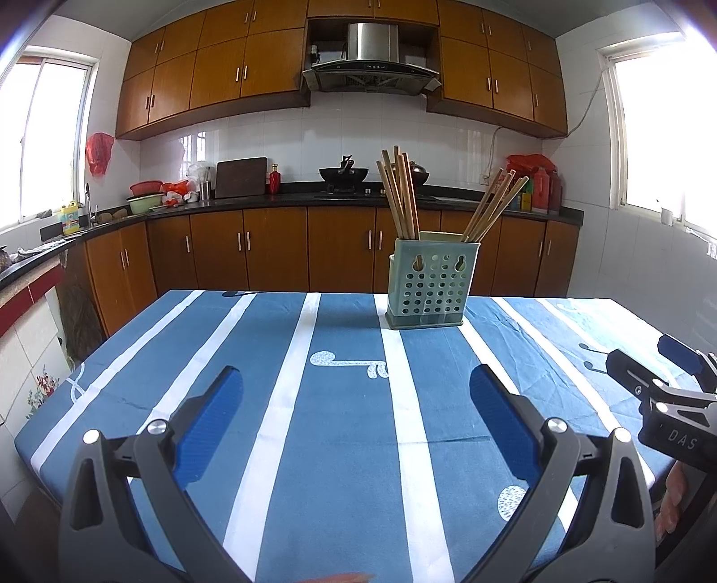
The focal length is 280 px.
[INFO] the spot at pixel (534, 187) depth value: 162.6 cm
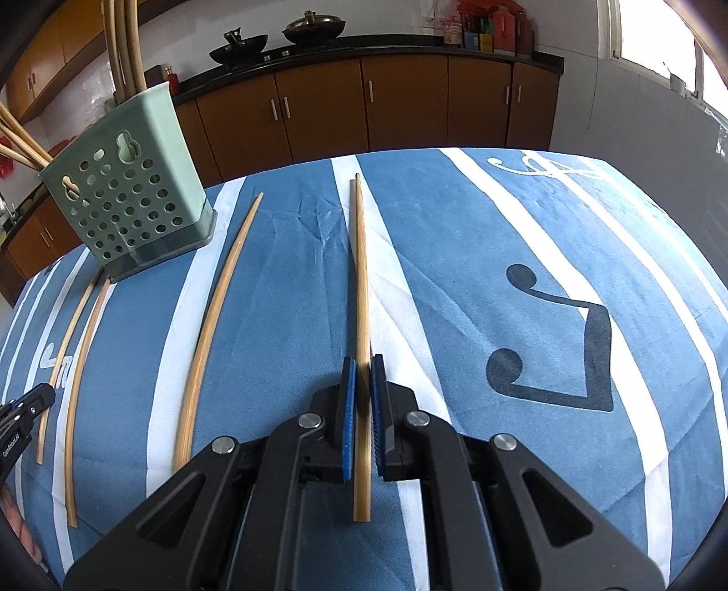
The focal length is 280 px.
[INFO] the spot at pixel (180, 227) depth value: 19.3 cm
